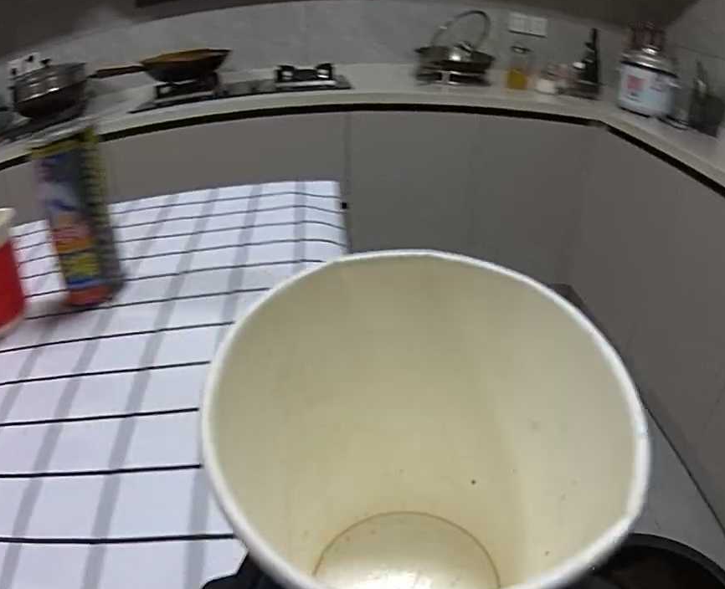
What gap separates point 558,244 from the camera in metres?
1.853

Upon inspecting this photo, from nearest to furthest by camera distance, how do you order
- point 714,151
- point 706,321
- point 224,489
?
point 224,489, point 706,321, point 714,151

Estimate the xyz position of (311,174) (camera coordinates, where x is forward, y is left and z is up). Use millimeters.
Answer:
(1633, 169, 394)

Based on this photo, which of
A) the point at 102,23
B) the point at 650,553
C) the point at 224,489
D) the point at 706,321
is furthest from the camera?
the point at 102,23

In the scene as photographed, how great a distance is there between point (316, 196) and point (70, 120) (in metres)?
1.682

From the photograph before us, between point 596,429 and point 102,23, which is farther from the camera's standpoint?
point 102,23

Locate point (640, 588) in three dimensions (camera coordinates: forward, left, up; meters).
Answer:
(0.386, -0.275, -0.278)

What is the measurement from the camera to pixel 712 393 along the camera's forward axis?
110.3 centimetres

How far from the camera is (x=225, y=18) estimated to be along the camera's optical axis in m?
1.804

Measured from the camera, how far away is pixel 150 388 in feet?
0.856

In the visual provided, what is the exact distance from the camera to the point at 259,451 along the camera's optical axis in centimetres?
8.7

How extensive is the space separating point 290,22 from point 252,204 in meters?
1.708

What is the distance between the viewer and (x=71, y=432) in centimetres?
23.1

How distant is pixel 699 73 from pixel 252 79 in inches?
67.60

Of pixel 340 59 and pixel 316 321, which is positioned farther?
pixel 340 59

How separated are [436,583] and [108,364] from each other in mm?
241

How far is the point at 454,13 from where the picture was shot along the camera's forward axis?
1.879m

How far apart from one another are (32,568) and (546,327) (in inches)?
8.54

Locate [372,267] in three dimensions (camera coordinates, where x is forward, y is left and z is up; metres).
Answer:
(0.102, -0.002, 0.005)

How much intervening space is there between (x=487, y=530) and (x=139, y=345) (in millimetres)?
249

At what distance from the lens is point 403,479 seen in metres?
0.127

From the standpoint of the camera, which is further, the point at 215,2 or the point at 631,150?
the point at 215,2

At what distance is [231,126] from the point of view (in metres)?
1.517
